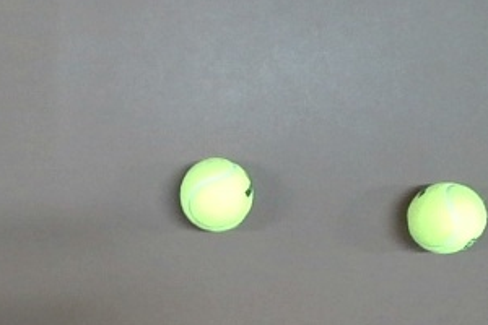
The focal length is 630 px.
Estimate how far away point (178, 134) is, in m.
0.606
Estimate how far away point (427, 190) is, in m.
0.578
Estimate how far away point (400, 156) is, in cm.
60.8
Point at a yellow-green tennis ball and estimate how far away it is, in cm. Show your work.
Position in the image: (215, 187)
Opposite edges: (217, 158), (217, 231)
Apparent size = 231 - 158 = 73 px
Real size ≈ 6.6 cm
Depth = focal length · real size / apparent size = 630 · 6.6 / 73 = 57.0 cm
